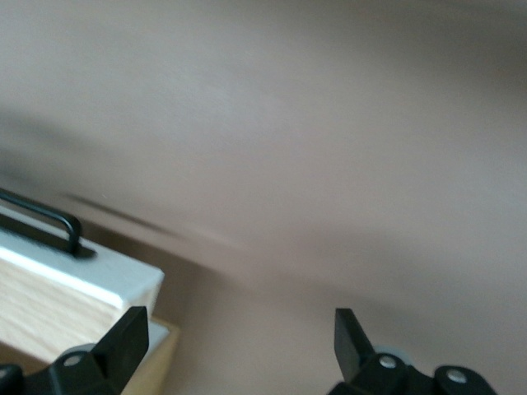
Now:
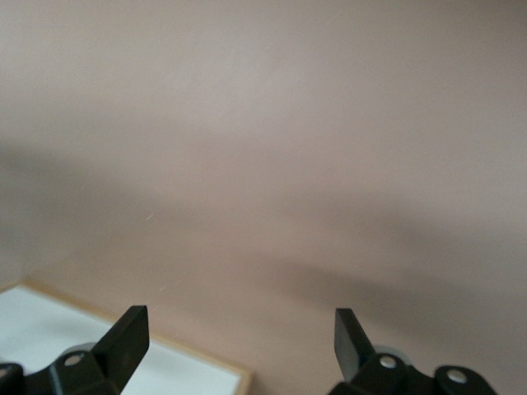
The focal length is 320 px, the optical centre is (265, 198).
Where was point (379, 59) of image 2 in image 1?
[285, 82]
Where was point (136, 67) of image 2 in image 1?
[104, 76]
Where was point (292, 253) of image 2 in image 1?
[218, 228]
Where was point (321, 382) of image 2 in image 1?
[238, 336]
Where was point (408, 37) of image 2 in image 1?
[306, 68]
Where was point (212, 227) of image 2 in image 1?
[157, 205]
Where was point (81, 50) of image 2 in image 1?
[61, 59]
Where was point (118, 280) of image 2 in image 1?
hidden
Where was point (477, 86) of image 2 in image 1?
[353, 106]
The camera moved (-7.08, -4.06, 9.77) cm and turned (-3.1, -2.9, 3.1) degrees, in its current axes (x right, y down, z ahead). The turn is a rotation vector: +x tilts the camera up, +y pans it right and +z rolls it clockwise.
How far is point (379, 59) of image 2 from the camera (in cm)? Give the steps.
In image 1: (285, 82)
Lens distortion: small
With the camera's turn undone = (285, 82) rotated by (3.1, 2.9, -3.1) degrees = (295, 60)
Shift in x = 295 − 379 = -84 px
Pixels from centre = 295 − 265 = 30 px
Depth = (focal length × move right − pixels from centre × move ahead) ÷ shift = (320 × (-7.08) − 30 × 9.77) ÷ (-84) = (-2265.6 − 293.1) ÷ (-84) = -2558.7 ÷ (-84) = 30.5 cm
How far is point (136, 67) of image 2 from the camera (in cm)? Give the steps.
In image 1: (104, 76)
Lens distortion: small
With the camera's turn undone = (104, 76) rotated by (3.1, 2.9, -3.1) degrees = (114, 68)
Shift in x = 114 − 136 = -22 px
Pixels from centre = 114 − 265 = -151 px
Depth = (focal length × move right − pixels from centre × move ahead) ÷ shift = (320 × (-7.08) − (-151) × 9.77) ÷ (-22) = (-2265.6 − (-1475.27)) ÷ (-22) = -790.33 ÷ (-22) = 35.9 cm
